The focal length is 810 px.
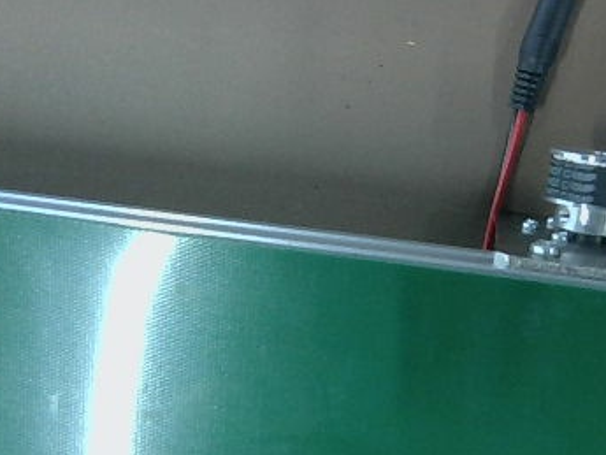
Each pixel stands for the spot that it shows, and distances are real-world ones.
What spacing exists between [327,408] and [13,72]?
16.5cm

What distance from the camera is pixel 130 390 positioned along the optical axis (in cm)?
21.5

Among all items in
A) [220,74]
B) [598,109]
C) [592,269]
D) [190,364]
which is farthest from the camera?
[220,74]

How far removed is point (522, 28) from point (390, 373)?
116 mm

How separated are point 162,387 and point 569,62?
15.2cm

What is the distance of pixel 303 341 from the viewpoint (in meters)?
0.20

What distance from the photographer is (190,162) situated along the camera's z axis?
0.901 feet

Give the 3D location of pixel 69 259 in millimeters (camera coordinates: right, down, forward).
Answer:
(-60, 8, 213)

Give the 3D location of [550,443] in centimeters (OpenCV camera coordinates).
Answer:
(6.0, 5.2, 19.3)

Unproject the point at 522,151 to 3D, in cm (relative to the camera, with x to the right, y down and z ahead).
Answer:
(6.8, -2.3, 24.9)

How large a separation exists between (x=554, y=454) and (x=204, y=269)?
0.317 ft

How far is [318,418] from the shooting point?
205 millimetres

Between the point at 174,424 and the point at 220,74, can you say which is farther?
the point at 220,74

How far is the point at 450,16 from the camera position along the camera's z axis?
24.9 centimetres

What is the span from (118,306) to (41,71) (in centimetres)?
11.0

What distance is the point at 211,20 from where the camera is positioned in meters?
0.27

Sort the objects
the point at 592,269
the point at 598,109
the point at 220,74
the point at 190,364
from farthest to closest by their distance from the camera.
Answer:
the point at 220,74, the point at 598,109, the point at 190,364, the point at 592,269

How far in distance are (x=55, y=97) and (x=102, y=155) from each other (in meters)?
0.03

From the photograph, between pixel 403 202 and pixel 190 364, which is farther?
pixel 403 202

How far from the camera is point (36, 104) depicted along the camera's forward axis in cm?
28.4

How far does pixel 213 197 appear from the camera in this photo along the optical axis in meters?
0.28

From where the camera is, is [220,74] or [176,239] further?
[220,74]

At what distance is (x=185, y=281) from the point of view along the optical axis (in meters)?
0.21
